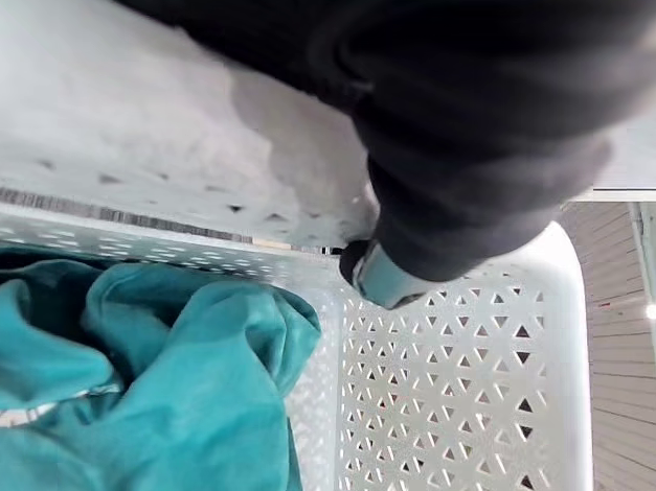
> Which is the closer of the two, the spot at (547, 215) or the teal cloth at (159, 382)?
I'd say the spot at (547, 215).
